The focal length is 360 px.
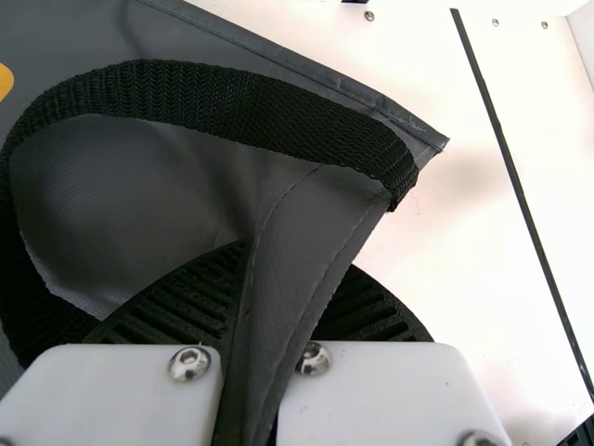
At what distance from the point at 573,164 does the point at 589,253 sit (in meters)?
0.143

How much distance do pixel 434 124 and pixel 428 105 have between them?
0.026 metres

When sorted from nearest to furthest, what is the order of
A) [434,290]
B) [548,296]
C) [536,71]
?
[434,290]
[548,296]
[536,71]

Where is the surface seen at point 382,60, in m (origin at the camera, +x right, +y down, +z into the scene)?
(0.108, -0.197, 0.455)

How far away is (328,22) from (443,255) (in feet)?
1.021

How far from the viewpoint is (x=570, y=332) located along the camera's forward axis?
50.3 centimetres

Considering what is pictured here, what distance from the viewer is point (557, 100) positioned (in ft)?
1.963

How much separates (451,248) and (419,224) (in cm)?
5.5

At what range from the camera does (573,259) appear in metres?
0.534

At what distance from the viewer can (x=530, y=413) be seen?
441 millimetres

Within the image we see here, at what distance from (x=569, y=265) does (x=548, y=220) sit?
7.2 cm

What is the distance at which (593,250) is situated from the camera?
559 mm

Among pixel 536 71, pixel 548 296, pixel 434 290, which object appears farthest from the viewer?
pixel 536 71

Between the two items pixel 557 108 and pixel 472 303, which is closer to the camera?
pixel 472 303

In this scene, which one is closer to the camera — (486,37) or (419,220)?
(419,220)

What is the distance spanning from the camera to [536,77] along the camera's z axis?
1.927 ft

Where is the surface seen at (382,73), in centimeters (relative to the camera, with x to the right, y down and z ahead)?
(10.7, -17.9, 45.1)

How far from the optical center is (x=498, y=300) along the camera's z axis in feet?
1.496

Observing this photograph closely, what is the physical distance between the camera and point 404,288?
0.401m

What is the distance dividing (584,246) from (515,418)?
11.53 inches

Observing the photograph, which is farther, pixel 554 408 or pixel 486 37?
pixel 486 37

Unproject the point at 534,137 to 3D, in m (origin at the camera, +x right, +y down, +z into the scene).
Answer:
(0.365, -0.122, 0.552)

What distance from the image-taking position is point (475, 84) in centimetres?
52.1
